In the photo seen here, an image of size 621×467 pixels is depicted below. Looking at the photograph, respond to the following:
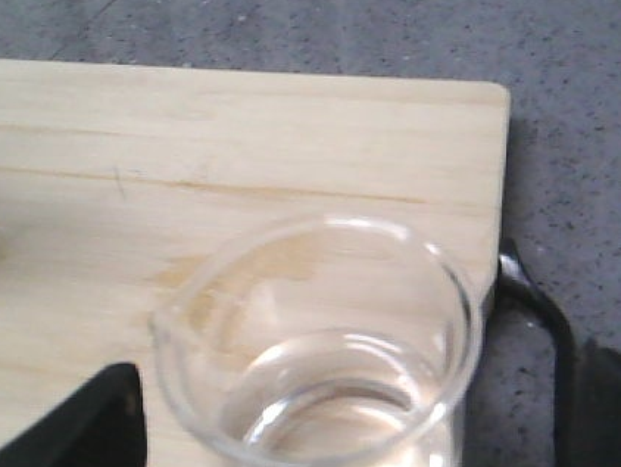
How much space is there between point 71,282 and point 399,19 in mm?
215

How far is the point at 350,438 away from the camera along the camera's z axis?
0.533 feet

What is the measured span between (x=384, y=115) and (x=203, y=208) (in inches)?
2.94

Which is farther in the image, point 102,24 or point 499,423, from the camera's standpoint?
point 102,24

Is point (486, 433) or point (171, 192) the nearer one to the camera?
point (486, 433)

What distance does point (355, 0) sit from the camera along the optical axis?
1.218 feet

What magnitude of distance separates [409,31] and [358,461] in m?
0.25

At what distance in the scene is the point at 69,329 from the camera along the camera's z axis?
198 mm

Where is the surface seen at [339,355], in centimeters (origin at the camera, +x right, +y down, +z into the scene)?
(0.7, 3.0, 18.0)

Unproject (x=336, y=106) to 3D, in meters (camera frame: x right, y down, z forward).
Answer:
(0.010, -0.047, 0.265)

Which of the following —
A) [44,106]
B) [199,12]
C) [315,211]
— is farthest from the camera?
[199,12]

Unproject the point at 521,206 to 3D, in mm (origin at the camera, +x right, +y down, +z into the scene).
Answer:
(72, -9, 240)

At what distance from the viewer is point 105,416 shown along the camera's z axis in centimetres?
10.1

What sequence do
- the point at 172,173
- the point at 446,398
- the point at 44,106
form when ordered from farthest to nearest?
the point at 44,106
the point at 172,173
the point at 446,398

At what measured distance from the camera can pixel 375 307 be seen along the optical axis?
191mm

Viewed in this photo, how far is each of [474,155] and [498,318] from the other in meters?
0.06

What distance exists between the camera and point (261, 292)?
0.19m

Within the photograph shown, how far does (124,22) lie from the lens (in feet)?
1.23

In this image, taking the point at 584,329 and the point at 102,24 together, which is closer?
the point at 584,329

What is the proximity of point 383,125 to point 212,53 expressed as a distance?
125 mm

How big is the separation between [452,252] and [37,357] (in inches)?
4.45

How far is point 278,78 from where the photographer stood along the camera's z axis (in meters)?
0.28

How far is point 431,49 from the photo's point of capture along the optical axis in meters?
0.33
